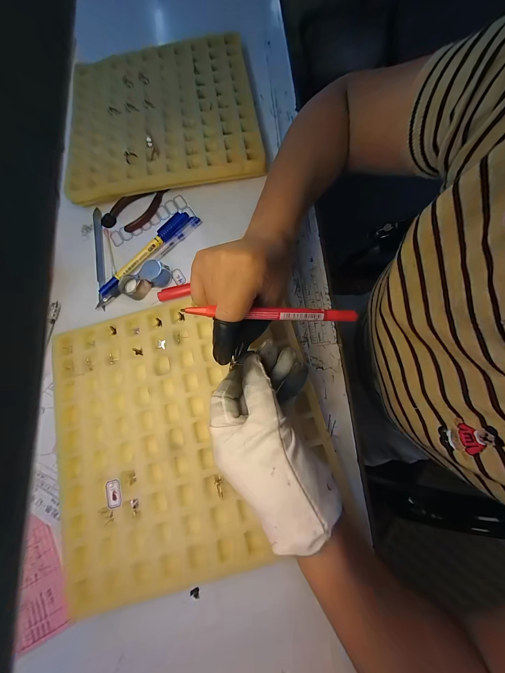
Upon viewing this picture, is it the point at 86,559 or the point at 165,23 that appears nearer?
the point at 86,559

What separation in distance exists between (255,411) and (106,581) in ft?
0.690

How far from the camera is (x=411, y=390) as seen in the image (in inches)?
8.38

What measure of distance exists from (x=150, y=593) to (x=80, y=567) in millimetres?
67

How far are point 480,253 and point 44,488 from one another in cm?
44.3

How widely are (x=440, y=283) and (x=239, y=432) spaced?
0.202 m

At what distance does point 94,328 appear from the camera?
256 millimetres

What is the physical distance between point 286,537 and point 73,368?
0.831ft

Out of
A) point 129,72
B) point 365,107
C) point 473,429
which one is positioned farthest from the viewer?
point 129,72

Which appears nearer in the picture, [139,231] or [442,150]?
[442,150]

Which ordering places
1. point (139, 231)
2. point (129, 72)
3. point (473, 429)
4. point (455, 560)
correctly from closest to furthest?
point (473, 429) < point (139, 231) < point (129, 72) < point (455, 560)

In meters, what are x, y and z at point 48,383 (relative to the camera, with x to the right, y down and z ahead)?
(-0.228, 0.053, 0.256)

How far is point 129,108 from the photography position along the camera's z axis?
32.5cm

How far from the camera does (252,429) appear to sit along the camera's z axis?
5.91 inches

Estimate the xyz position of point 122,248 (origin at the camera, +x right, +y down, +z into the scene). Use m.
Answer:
(-0.167, -0.113, 0.295)

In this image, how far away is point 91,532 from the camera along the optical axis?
0.685 ft

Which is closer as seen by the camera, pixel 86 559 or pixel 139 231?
pixel 86 559

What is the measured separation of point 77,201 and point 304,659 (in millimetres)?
536

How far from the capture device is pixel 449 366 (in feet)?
0.616

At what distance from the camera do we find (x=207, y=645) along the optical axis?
0.685 feet

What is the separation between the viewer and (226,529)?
20.6cm

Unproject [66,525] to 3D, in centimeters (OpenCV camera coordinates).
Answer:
(-17.2, 17.4, 21.2)

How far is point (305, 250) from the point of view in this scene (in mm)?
281
